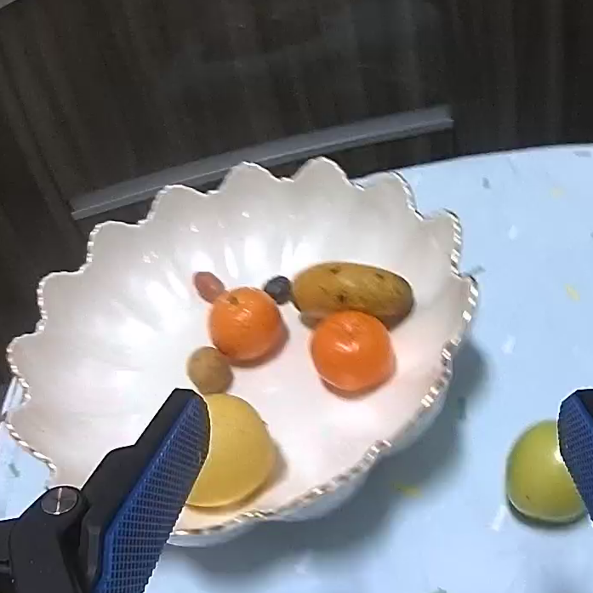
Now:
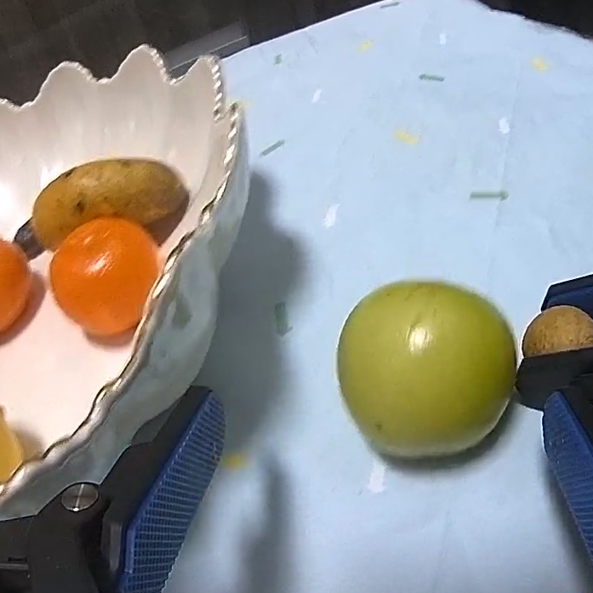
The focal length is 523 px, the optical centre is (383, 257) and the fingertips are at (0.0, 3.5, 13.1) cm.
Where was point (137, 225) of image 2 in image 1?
[378, 321]
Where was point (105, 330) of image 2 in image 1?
[344, 387]
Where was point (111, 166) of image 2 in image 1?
[367, 274]
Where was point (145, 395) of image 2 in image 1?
[395, 451]
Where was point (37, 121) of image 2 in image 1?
[290, 199]
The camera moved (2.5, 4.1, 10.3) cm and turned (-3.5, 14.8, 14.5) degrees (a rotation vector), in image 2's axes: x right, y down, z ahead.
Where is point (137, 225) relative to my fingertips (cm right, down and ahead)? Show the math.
In image 1: (378, 321)
Lens distortion: too large to triangulate
Depth ≈ 18.3 cm
Right of the camera ≈ -9.4 cm
Down from the camera ≈ -1.2 cm
From the fingertips = (right, down, depth) − fingertips = (-9.4, -1.2, 18.3) − (0.0, 3.5, 13.1) = (-9.4, -4.7, 5.2) cm
Between the fingers? no
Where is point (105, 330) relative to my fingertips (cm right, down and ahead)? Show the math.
In image 1: (344, 387)
Lens distortion: too large to triangulate
Depth ≈ 17.2 cm
Right of the camera ≈ -10.3 cm
Down from the camera ≈ 2.7 cm
From the fingertips = (right, down, depth) − fingertips = (-10.3, 2.7, 17.2) − (0.0, 3.5, 13.1) = (-10.3, -0.8, 4.1) cm
Between the fingers? no
